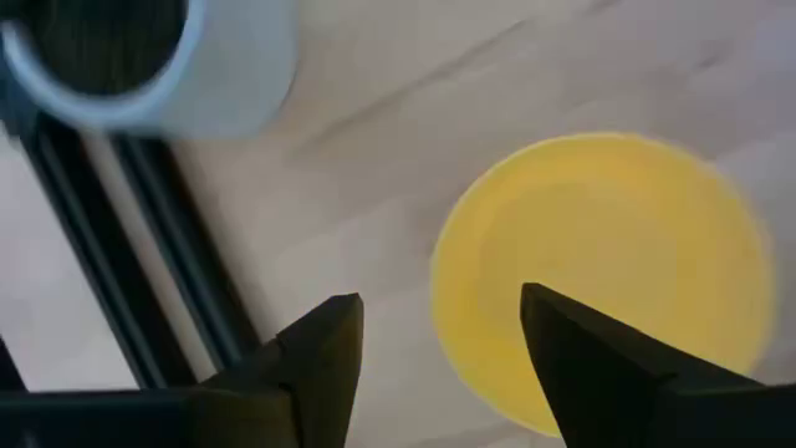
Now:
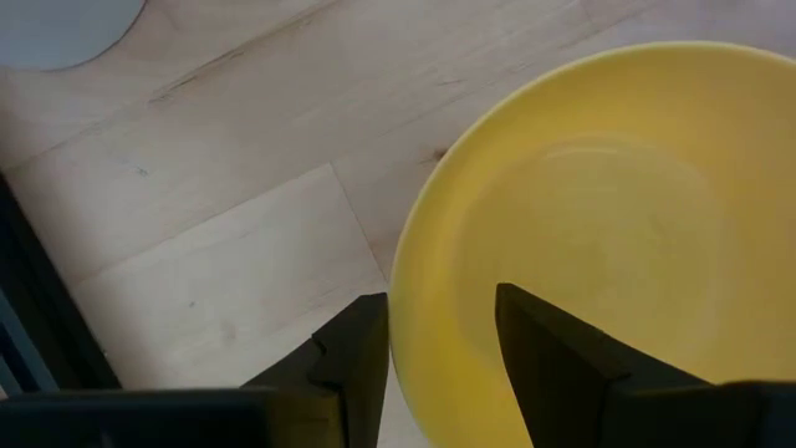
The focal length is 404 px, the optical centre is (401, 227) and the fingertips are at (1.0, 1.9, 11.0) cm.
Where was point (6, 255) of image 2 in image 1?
[197, 250]
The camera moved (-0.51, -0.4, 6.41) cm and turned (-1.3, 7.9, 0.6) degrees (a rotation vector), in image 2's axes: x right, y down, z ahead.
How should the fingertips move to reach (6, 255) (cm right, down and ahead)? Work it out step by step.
Match in image 1: (197, 250)
Lens distortion: small
Corrected for the turn = (197, 250) rotated by (1.3, -7.9, -0.6) degrees = (122, 245)
Parallax in x = 122 - 6 = 116 px
Pixels from centre = 122 - 401 = -279 px
Depth = (focal length · move right - pixels from centre · move ahead) / parallax = (404 · (-0.51) - (-279) · 6.41) / 116 = (-206.04 - (-1788.39)) / 116 = 1582.35 / 116 = 13.6 cm
Right of the camera ≈ -13.5 cm
Down from the camera ≈ 1.0 cm
From the fingertips = (right, down, depth) - fingertips = (-13.5, 1.0, 13.6) - (1.0, 1.9, 11.0) = (-14.5, -0.9, 2.6) cm
Between the fingers? no
